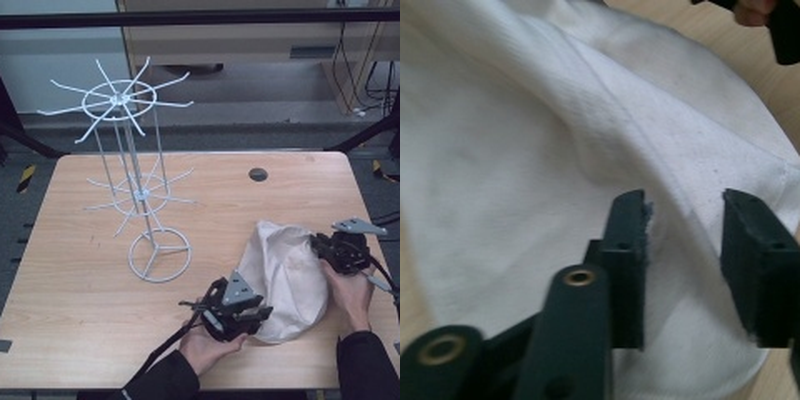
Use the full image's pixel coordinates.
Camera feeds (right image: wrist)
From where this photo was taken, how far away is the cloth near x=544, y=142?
18.2cm

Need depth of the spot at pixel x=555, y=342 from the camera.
5.7cm

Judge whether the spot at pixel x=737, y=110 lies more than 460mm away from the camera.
no

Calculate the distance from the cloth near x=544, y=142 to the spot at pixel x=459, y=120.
4.7cm

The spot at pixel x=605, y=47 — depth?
22.8cm

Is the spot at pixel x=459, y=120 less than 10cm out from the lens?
no

